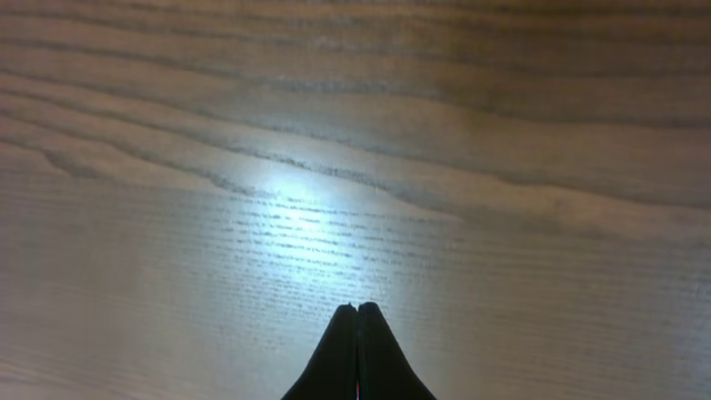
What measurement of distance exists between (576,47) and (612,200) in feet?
0.203

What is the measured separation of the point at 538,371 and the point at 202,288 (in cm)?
18.5

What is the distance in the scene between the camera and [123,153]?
0.174 m

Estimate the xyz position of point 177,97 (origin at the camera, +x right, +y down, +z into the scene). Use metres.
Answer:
(-0.076, -0.044, 0.157)

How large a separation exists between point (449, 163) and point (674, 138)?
0.260 feet

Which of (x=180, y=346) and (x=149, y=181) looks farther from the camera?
(x=180, y=346)

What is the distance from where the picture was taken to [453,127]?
0.141m

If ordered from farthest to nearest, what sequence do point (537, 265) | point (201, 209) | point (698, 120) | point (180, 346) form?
point (180, 346) → point (201, 209) → point (537, 265) → point (698, 120)

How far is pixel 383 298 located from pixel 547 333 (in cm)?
8.0

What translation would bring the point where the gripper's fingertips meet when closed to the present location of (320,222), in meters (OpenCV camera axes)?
(-0.015, -0.023, 0.076)

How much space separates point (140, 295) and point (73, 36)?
141mm

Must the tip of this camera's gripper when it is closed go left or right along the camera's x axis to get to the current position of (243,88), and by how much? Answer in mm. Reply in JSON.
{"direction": "left", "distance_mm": 45}

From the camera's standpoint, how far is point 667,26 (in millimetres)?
116

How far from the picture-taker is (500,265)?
0.162 m

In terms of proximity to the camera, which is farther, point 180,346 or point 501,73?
point 180,346

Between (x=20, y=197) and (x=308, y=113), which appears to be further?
(x=20, y=197)

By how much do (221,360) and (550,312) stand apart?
19.0 cm

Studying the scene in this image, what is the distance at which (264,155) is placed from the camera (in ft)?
0.528

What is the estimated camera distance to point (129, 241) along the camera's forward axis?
0.197 meters

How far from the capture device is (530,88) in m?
0.131

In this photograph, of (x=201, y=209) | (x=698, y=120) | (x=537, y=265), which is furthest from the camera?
(x=201, y=209)

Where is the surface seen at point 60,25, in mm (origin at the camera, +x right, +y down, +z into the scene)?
(-125, -74, 153)

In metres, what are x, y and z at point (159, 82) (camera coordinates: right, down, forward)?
(-0.084, -0.050, 0.155)

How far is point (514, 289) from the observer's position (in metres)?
0.166

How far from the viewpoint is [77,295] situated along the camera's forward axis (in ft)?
0.735

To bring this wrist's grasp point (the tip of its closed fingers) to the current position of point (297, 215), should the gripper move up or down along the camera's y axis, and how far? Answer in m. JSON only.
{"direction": "up", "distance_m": 0.027}

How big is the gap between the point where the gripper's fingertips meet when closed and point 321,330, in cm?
11.2
